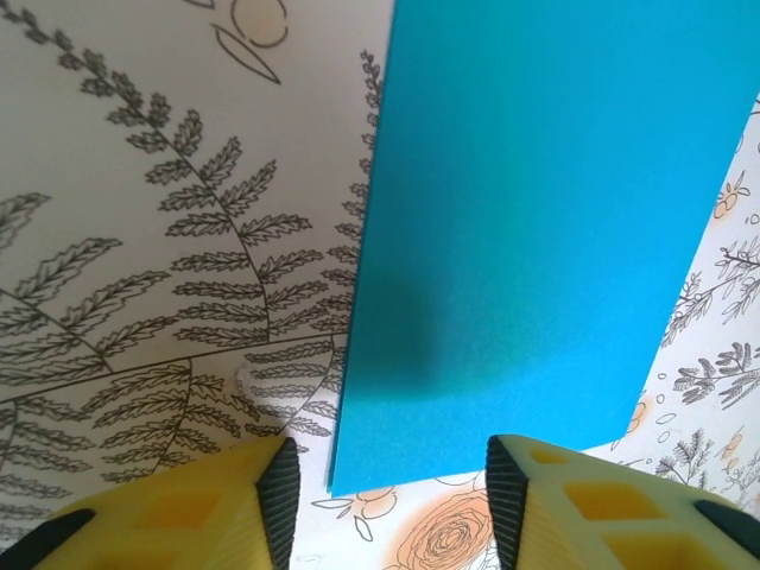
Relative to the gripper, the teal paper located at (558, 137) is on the right.
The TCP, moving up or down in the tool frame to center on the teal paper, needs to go 58 mm up.
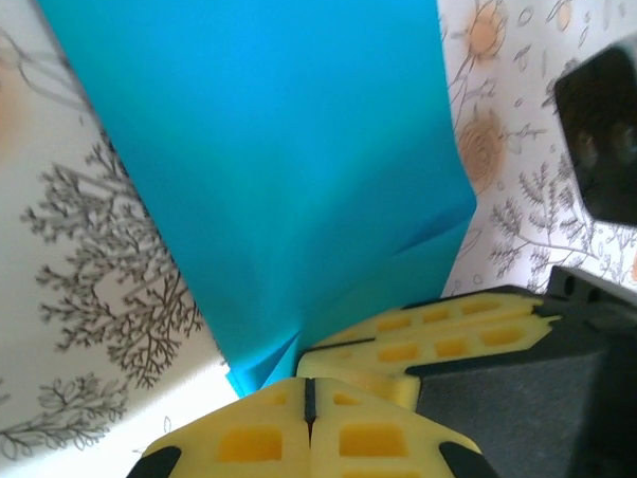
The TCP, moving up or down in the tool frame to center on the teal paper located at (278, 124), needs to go 56 mm up.
